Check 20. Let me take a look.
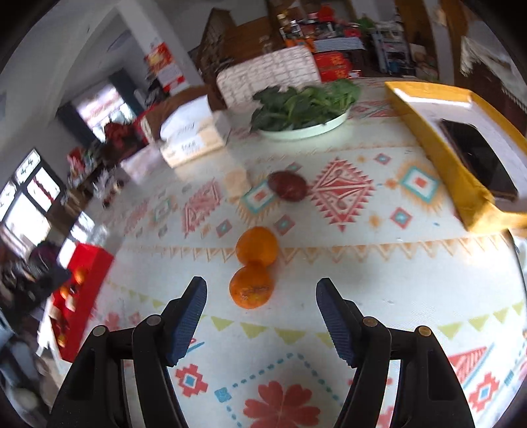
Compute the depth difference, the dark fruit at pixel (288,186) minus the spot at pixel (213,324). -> 3.5 cm.
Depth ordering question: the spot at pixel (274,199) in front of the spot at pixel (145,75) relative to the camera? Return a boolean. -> True
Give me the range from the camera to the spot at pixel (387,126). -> 23.0 cm.
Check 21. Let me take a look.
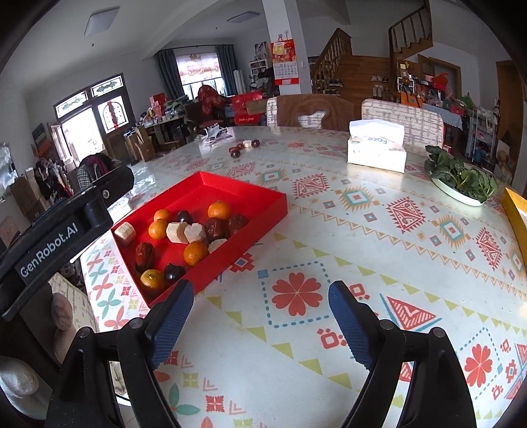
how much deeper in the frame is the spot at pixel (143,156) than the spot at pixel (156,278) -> 338.0 cm.
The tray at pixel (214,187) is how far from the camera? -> 41.4 cm.
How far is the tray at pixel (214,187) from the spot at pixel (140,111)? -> 552.6 cm.
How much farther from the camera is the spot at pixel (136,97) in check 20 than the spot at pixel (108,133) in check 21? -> 139.8 cm.
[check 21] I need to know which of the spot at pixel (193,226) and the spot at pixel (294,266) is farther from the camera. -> The spot at pixel (193,226).
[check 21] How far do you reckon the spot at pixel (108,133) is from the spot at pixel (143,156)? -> 148.2 cm.
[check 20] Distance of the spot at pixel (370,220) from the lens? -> 16.2 cm.
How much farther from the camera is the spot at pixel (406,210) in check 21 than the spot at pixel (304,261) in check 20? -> 10.6 cm.
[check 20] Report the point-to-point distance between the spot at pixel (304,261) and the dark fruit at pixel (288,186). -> 7.6 cm.
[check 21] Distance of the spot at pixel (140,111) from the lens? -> 398.0 cm.
